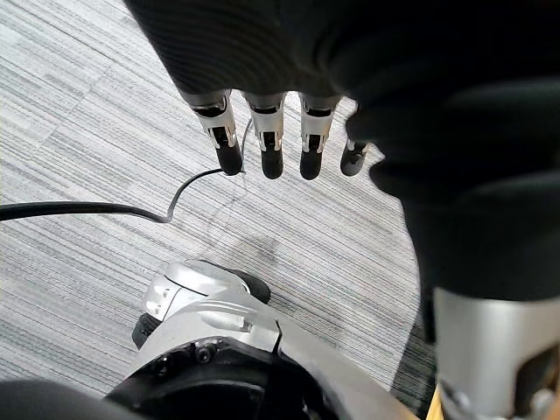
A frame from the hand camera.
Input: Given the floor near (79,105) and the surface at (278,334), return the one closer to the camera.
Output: the surface at (278,334)
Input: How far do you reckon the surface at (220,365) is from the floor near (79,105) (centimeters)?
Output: around 69 centimeters
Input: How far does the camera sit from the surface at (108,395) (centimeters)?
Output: around 10 centimeters
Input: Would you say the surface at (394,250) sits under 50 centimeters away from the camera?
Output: no
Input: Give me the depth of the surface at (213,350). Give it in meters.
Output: around 0.12 meters
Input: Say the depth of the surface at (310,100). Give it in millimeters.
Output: around 106 millimeters
